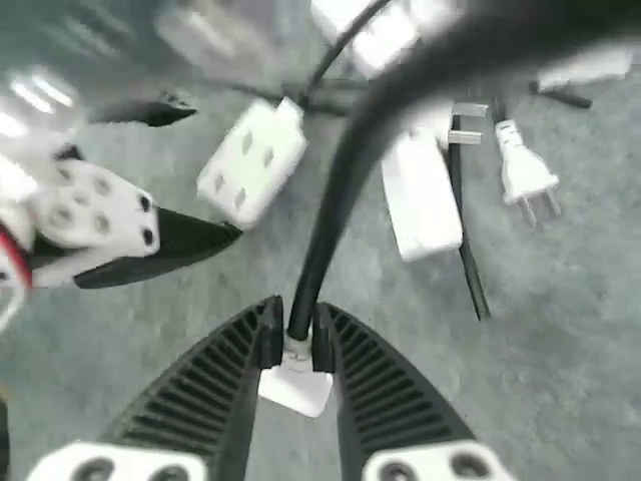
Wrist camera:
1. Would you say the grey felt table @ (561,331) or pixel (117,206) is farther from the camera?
the grey felt table @ (561,331)
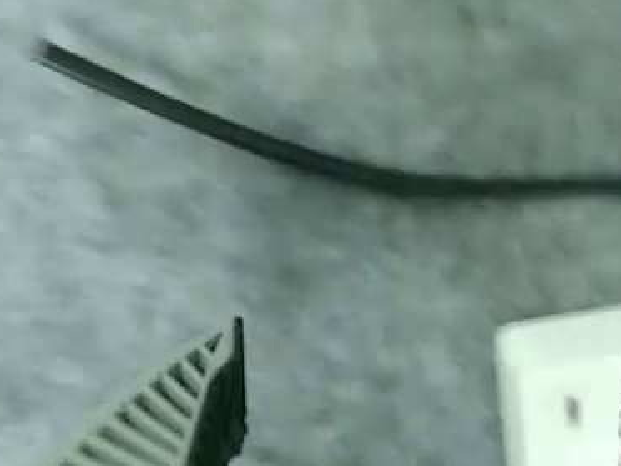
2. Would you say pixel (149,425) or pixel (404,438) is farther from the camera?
pixel (404,438)
